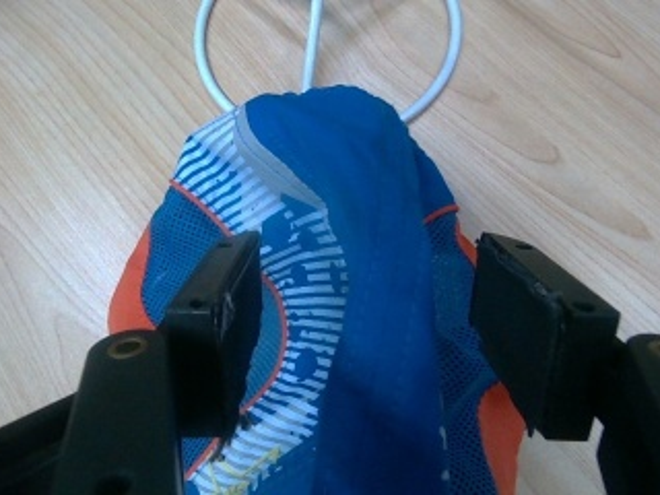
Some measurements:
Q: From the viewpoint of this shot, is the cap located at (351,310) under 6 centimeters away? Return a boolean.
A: False
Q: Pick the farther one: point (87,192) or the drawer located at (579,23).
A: No drawer visible
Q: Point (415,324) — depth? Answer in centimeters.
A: 9.1 centimeters
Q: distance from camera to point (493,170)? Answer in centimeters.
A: 21.3 centimeters
